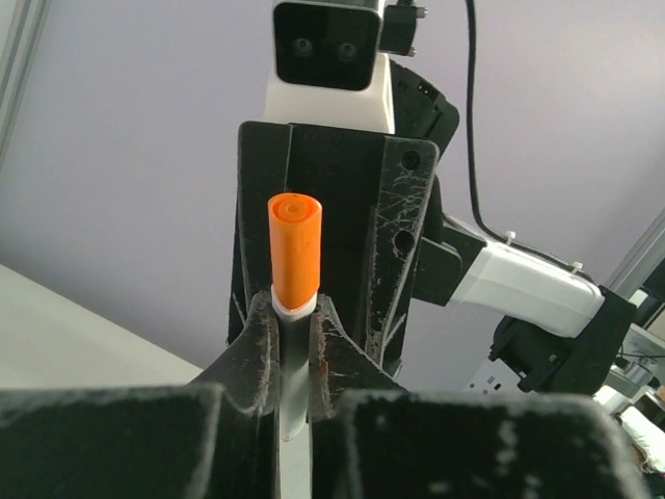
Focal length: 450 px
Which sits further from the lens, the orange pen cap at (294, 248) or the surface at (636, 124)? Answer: surface at (636, 124)
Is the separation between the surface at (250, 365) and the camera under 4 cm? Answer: no
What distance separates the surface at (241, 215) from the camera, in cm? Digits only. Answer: 17.3
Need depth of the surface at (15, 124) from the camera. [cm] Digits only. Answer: 71.8
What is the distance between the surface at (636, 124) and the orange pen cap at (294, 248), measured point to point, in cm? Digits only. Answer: 77.9
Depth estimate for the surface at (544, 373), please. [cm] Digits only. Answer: 44.8
